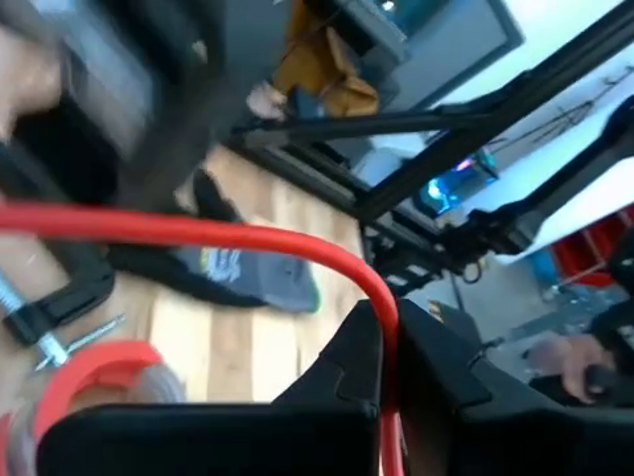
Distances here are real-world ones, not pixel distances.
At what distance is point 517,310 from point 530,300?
43.9 cm

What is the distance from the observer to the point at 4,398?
25.4 centimetres

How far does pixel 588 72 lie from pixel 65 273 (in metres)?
0.543

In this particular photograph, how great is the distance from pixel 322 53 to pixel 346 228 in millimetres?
788

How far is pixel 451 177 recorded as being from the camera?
9.673 feet

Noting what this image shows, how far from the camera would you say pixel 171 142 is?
6.3 centimetres

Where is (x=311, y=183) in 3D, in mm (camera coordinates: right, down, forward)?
(-7, -74, 579)

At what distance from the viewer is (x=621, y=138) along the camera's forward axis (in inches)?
25.55

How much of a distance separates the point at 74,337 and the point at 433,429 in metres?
0.291

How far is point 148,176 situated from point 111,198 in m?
0.017

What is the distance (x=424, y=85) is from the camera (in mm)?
1178

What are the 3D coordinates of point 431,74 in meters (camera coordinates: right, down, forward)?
(0.318, -0.453, 1.174)

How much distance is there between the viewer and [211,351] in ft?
1.192

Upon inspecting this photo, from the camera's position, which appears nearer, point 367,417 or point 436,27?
point 367,417

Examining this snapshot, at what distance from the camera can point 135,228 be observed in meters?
0.077

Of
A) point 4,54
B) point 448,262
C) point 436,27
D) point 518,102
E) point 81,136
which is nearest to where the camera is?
point 81,136

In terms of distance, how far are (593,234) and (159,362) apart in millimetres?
4032

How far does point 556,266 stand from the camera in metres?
3.660

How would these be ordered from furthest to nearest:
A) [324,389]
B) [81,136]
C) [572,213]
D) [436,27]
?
1. [572,213]
2. [436,27]
3. [81,136]
4. [324,389]

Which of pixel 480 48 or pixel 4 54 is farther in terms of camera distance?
pixel 480 48

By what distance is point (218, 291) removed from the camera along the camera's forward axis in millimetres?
382

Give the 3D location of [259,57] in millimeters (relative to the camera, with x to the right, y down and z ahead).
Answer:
(-8, -25, 61)

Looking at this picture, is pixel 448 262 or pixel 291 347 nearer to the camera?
pixel 291 347
